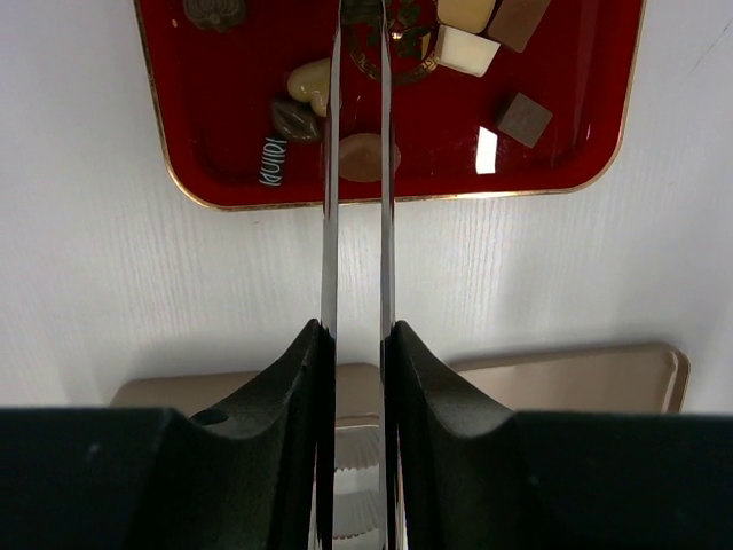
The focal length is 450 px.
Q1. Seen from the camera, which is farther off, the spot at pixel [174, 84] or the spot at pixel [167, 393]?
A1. The spot at pixel [167, 393].

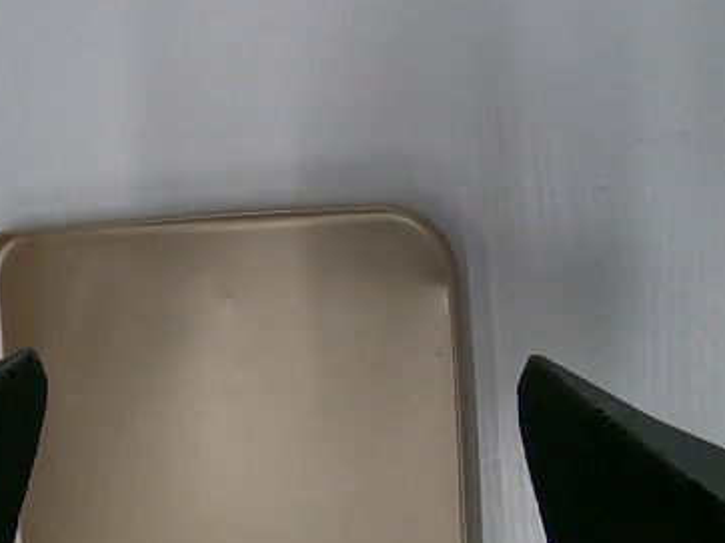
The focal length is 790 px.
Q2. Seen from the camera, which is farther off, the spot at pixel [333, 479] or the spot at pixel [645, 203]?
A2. The spot at pixel [333, 479].

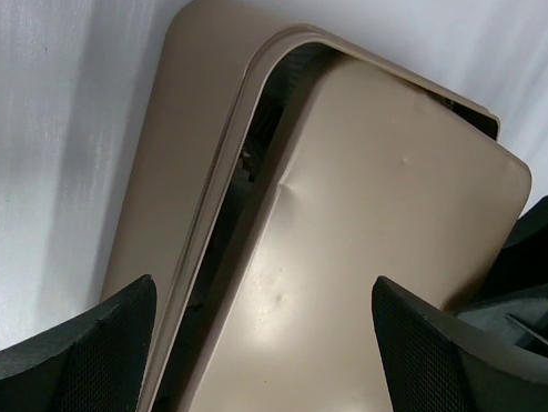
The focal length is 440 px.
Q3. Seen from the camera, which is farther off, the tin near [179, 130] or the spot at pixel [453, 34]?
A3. The spot at pixel [453, 34].

